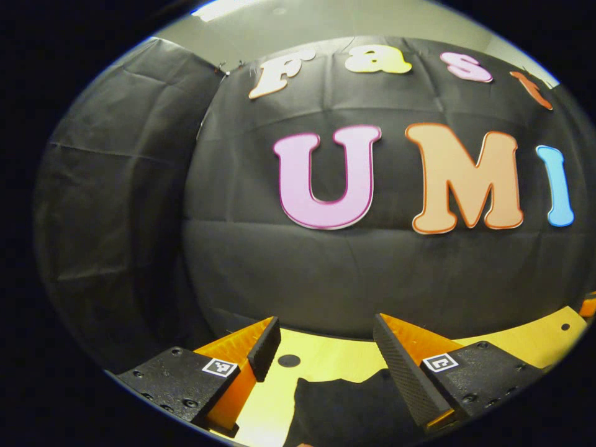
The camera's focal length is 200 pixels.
What's the depth of the black cloth wall at (311, 267) in this frame in centimeters? Just the number.
Answer: 47.2
What's the depth of the wooden table at (329, 360) in this frame in centimeters? Just the number.
Answer: 33.3
What's the depth of point (306, 366) in this frame in centimeters? Just the number.
Answer: 31.6
What's the depth of point (311, 169) in this frame in centimeters? Just the number.
Answer: 48.7
What's the depth of point (286, 369) in this frame in centimeters? Just the number.
Answer: 30.6
What's the depth of point (196, 309) in this frame in centimeters? Just the number.
Answer: 65.6
